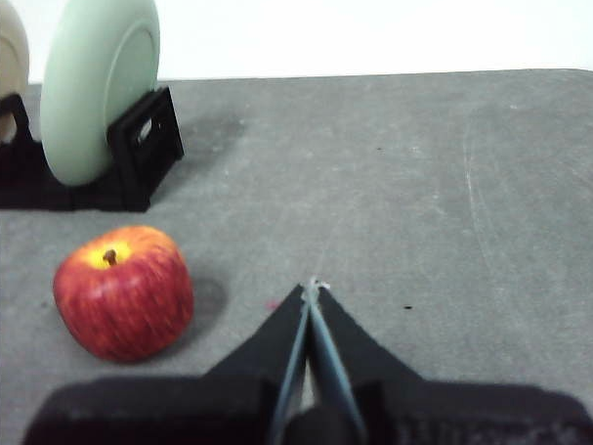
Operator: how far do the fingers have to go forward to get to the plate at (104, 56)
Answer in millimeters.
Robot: 231 millimeters forward.
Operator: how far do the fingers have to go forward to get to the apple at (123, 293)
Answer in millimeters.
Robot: 80 millimeters forward.
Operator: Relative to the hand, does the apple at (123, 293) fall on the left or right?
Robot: My answer: left.
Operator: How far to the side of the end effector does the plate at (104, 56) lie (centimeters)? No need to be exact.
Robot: 15 centimeters left.
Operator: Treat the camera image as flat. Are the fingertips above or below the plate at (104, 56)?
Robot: In the camera image, the fingertips are below the plate at (104, 56).
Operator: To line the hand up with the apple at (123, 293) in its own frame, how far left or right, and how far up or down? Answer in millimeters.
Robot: It's 98 millimeters left and 50 millimeters down in the gripper's frame.
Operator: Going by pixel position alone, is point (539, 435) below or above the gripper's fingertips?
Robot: Point (539, 435) appears below the gripper's fingertips in the image.
